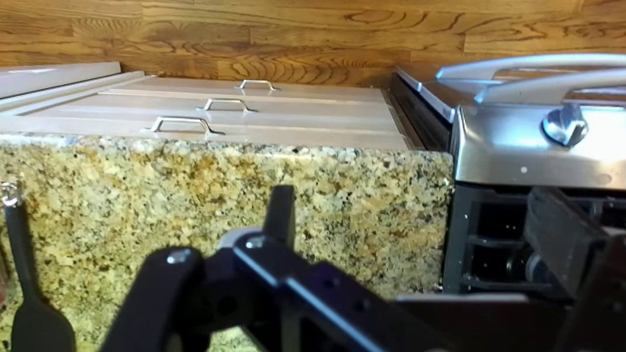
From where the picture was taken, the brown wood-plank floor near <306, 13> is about 1.41 metres away.
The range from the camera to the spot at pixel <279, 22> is 1.42 metres.
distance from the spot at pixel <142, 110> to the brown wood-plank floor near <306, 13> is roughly 0.77 metres
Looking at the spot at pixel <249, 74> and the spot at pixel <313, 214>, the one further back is the spot at pixel <249, 74>.
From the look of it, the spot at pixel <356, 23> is 1.40 metres from the camera.
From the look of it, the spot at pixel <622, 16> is 1.33 metres from the camera.
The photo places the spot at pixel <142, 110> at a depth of 0.83 metres.
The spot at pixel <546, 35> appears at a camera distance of 1.37 metres.
